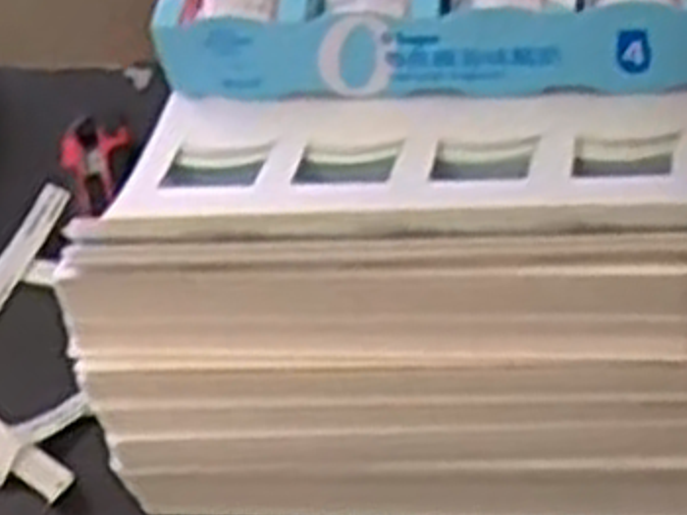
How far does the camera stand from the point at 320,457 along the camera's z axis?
24.53 inches

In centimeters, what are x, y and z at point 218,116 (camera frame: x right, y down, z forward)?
(-6.1, -6.8, 70.5)

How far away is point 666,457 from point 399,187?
166mm

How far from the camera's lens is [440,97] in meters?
0.681

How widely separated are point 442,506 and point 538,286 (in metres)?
0.127

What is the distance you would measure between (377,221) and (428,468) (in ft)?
0.378

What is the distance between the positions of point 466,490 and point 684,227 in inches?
6.23

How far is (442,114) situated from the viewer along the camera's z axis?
67.3 cm

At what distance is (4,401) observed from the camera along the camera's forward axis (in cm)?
71.4

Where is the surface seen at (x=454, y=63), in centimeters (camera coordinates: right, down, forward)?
(5.2, -9.0, 67.0)

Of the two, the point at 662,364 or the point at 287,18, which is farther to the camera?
the point at 287,18

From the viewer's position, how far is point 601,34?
0.643 metres

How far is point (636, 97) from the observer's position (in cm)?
65.5

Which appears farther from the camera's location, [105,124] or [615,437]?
[105,124]

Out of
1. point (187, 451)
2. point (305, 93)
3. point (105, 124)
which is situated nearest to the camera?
point (187, 451)

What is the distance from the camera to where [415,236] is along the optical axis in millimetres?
579

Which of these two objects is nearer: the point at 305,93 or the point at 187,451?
the point at 187,451

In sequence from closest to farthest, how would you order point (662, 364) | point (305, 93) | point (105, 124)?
point (662, 364) < point (305, 93) < point (105, 124)

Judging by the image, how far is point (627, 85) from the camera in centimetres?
65.7

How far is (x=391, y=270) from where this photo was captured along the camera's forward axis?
57.9 cm

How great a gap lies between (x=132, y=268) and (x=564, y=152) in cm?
20.0

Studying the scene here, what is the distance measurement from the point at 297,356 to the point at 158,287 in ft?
0.210

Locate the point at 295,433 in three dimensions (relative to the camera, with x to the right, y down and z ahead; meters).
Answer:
(-0.020, 0.074, 0.613)
